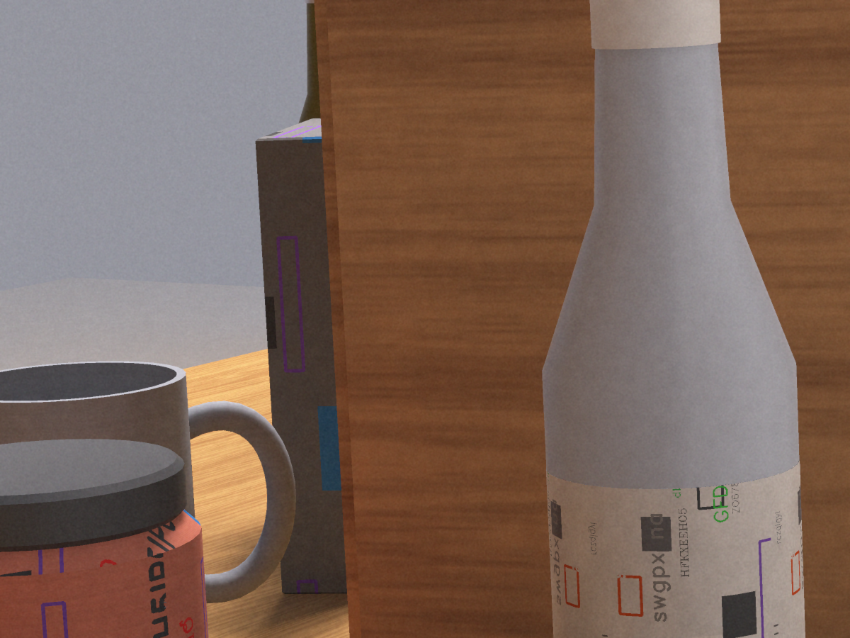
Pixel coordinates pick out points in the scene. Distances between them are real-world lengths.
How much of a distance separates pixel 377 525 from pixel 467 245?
89 millimetres

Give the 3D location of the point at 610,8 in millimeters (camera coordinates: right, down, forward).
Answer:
(42, -71, 634)

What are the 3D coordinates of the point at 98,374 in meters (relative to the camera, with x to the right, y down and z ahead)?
(-0.113, 0.019, 0.957)

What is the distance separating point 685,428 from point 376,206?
198 millimetres

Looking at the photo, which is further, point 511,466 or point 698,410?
point 511,466

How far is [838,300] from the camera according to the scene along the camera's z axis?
2.491 feet

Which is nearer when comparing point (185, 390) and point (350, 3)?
point (350, 3)

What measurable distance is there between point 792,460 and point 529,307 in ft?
0.524

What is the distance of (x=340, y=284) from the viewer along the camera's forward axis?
2.673 ft

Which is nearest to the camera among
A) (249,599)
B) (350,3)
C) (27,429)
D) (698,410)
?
(698,410)

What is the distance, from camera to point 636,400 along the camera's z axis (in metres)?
0.628

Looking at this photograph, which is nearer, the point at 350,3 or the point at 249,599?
the point at 350,3

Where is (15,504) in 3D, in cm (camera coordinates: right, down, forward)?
(-10.5, 4.8, 71.2)

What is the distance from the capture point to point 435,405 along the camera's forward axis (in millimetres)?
806

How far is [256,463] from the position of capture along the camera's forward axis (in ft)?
4.211

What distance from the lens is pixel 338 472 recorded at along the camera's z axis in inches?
40.14

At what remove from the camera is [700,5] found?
632 millimetres

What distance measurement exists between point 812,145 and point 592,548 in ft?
0.546

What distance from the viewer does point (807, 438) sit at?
2.520ft

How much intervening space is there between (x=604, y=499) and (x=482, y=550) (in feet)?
0.576

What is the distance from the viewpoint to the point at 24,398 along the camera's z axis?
0.953 m

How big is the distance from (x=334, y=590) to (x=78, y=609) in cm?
31.8

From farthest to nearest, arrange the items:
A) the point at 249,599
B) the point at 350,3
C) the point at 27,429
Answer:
the point at 249,599
the point at 27,429
the point at 350,3
